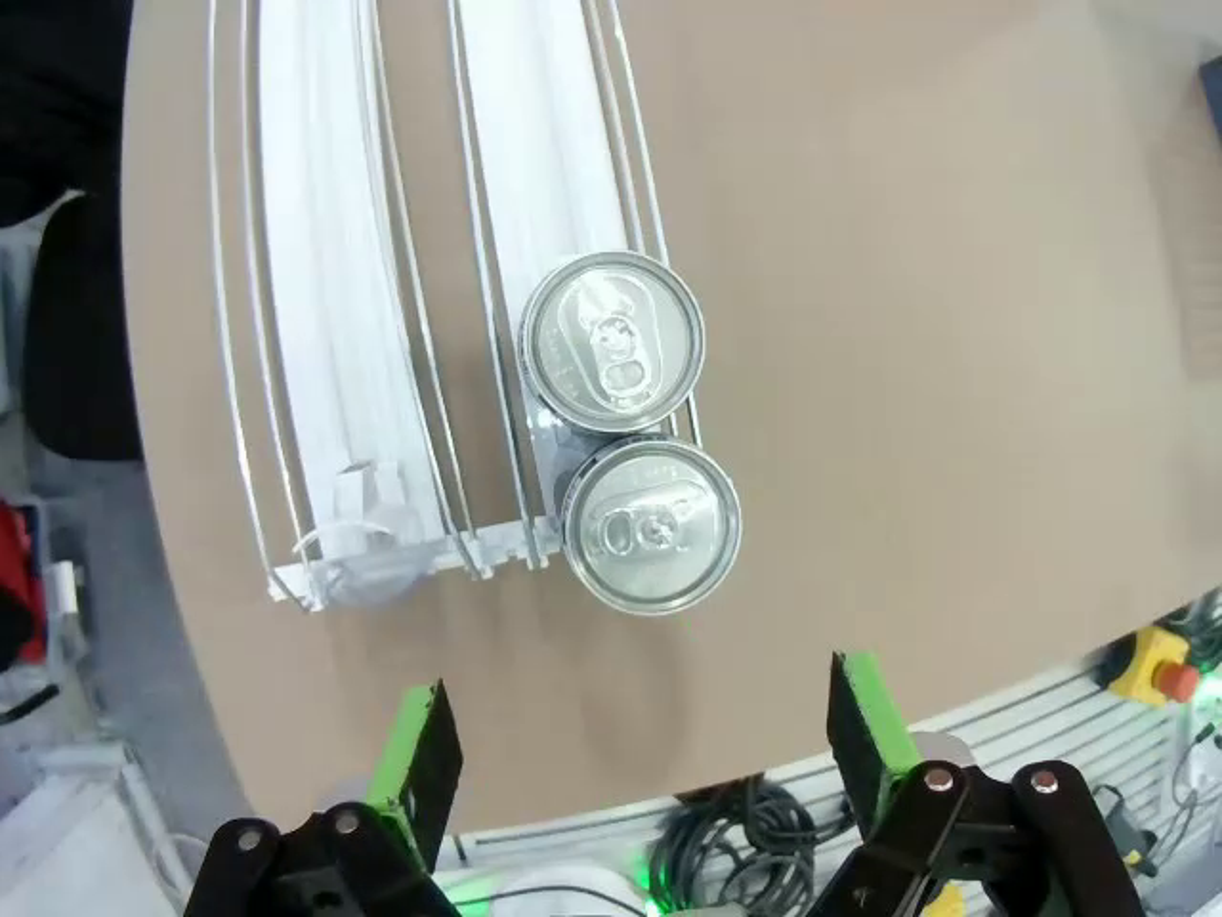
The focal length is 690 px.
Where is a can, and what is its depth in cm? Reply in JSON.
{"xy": [613, 323], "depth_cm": 19.9}
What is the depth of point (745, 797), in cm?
49.5
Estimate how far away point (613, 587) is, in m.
0.209
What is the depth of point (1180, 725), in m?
0.606
